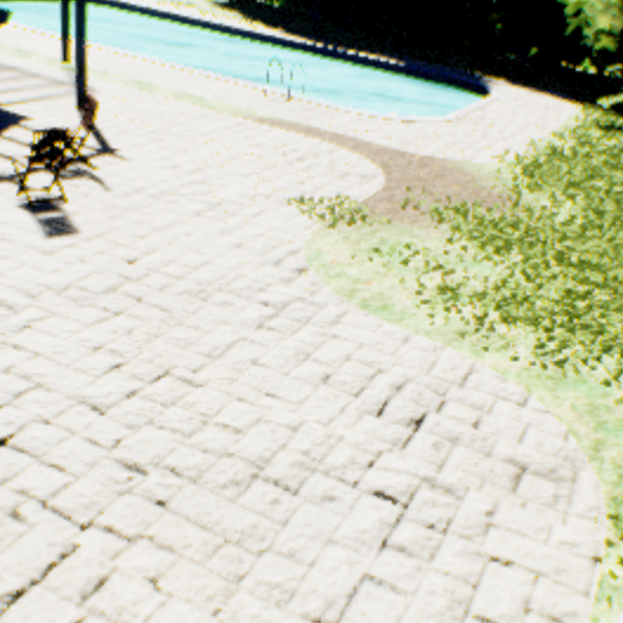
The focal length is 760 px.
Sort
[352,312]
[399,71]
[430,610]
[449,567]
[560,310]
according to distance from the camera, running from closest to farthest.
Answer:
1. [430,610]
2. [449,567]
3. [352,312]
4. [560,310]
5. [399,71]

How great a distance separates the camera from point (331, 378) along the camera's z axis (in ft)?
26.1

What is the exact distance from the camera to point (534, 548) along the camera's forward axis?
6.08 meters

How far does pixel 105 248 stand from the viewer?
9.99 meters

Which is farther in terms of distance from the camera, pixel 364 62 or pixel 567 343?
pixel 364 62

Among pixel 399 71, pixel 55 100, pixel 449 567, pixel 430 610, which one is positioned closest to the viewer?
pixel 430 610

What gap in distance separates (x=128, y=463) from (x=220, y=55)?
28815 mm

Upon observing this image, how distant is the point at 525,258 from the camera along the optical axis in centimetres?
1208

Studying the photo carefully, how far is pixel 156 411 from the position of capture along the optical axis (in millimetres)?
6898

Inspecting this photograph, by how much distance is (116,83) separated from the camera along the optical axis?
748 inches

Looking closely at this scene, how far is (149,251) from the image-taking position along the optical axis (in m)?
10.2

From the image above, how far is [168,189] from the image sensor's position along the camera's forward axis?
41.0 feet

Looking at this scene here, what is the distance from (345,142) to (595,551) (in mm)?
12566

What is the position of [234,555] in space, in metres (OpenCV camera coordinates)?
(-0.57, 1.81, 5.45)

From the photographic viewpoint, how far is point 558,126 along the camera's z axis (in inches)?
910

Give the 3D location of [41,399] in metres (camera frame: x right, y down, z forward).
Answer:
(-2.48, 0.82, 6.76)

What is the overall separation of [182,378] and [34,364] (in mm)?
1449

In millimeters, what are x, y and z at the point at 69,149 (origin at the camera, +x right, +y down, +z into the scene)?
(-4001, -2624, 12463)

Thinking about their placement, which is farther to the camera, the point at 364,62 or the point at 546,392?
the point at 364,62

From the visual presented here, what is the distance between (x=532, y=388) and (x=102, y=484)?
4.90 meters

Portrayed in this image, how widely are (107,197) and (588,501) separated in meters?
8.30

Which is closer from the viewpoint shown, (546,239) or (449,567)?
(449,567)

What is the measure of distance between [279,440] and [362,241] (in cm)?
553
